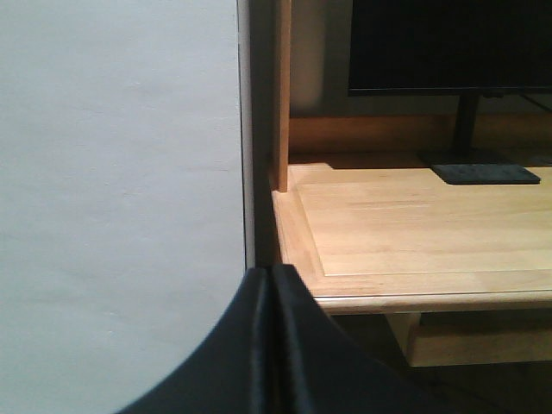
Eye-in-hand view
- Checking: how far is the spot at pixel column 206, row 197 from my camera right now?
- 747 mm
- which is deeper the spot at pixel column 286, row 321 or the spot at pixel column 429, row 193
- the spot at pixel column 429, row 193
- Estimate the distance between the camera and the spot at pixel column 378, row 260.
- 549 mm
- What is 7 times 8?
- 56
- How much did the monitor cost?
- Can't tell from the photo
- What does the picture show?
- A light wooden desk with a black monitor on a stand, beside a pale grey panel or wall, with dark gripper parts at the bottom edge.
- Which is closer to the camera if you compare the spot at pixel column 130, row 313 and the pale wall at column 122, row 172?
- the pale wall at column 122, row 172
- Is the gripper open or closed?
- It looks closed
